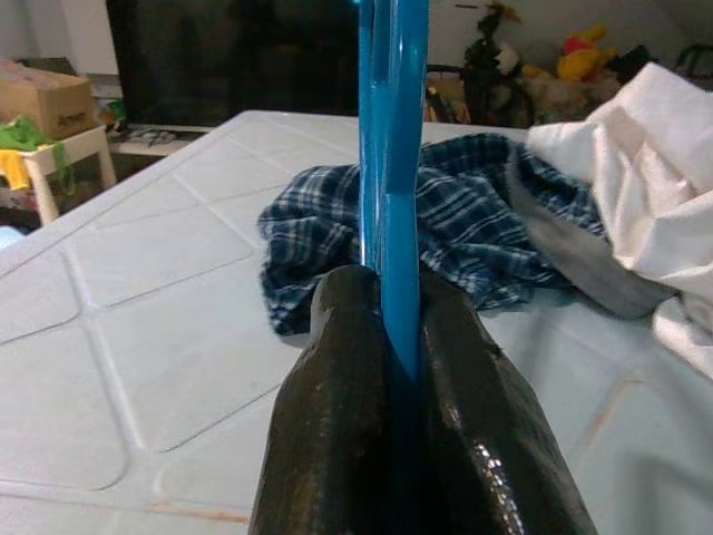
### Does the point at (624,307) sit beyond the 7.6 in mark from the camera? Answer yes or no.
Yes.

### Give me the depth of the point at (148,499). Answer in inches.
6.1 in.

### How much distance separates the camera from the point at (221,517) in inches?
5.9 in.

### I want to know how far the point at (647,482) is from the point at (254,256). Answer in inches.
9.9 in.

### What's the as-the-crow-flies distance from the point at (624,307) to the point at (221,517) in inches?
9.8 in.

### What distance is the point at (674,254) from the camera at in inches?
9.1 in.

